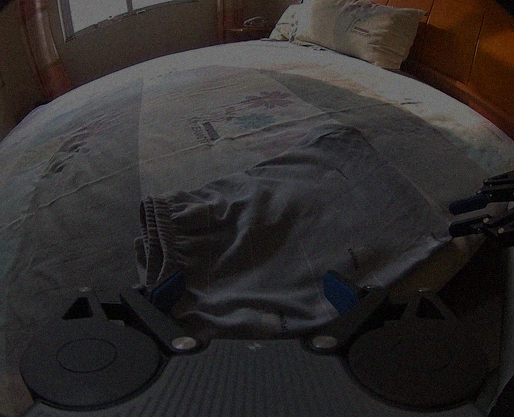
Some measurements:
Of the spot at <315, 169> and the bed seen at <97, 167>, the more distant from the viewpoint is the bed seen at <97, 167>.
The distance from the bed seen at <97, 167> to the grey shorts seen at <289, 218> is 12.8 inches.
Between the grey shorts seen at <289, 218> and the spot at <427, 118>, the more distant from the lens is the spot at <427, 118>.
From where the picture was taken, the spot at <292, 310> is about 6.2 inches away.
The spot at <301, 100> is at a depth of 18.3 inches.
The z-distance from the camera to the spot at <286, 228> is 8.4 inches.
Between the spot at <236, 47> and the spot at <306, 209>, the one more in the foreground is the spot at <306, 209>.
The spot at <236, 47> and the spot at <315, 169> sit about 47.7 inches from each other.
